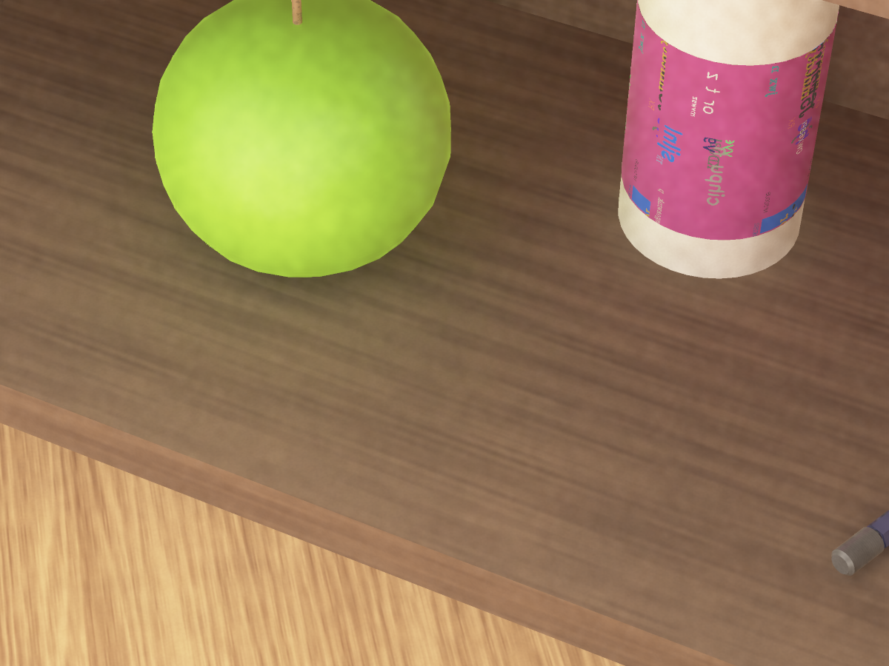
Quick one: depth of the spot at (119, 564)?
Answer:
55.0cm.
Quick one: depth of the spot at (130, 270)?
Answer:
60.1cm.
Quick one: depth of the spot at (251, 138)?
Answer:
54.7cm.
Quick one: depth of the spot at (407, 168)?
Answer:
56.0cm.
